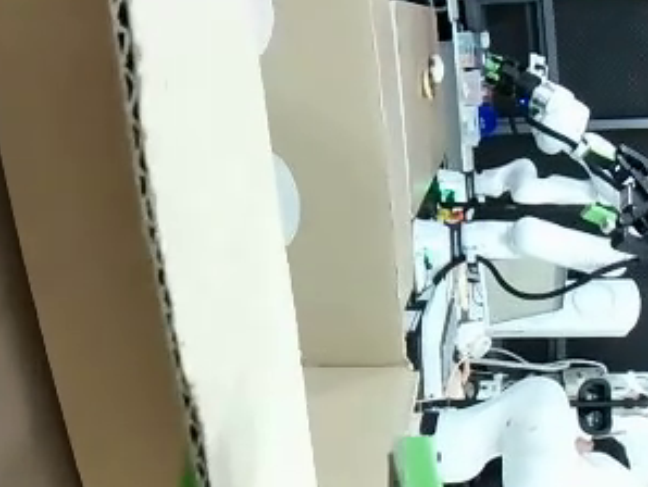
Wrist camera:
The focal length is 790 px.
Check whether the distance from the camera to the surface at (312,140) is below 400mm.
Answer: No.
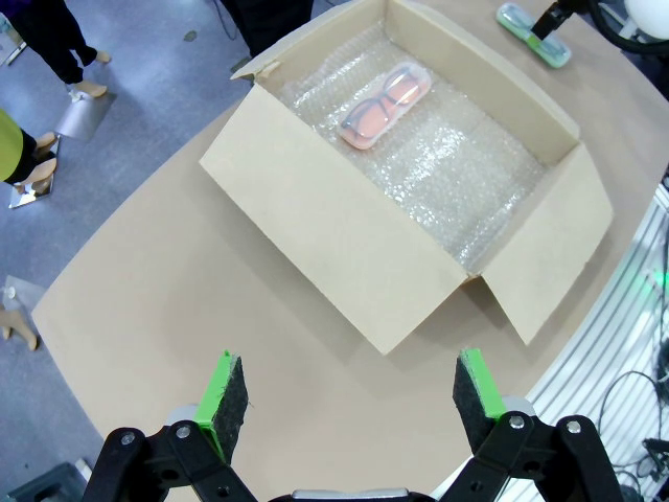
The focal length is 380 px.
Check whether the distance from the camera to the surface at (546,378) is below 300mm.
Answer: No.
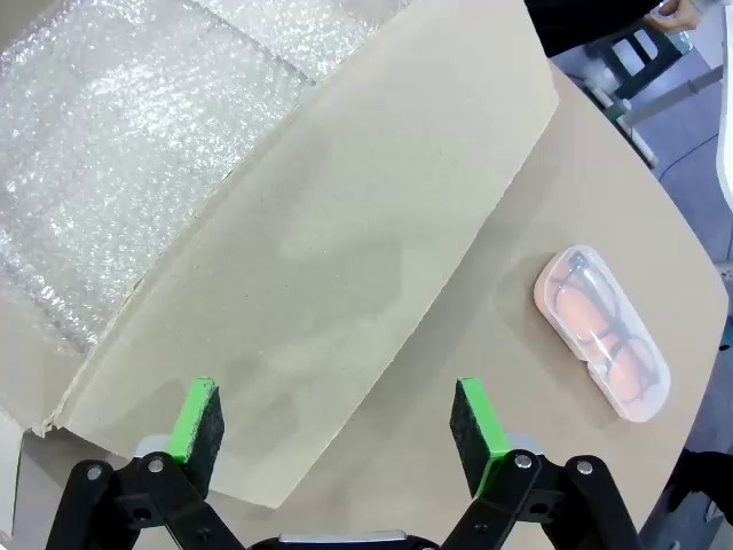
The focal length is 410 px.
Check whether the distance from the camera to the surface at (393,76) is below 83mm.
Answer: No.
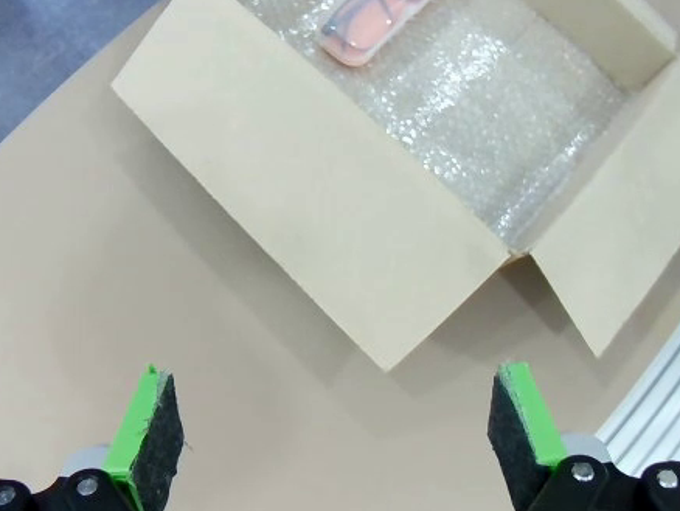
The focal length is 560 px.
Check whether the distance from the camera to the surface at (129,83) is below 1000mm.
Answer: Yes.
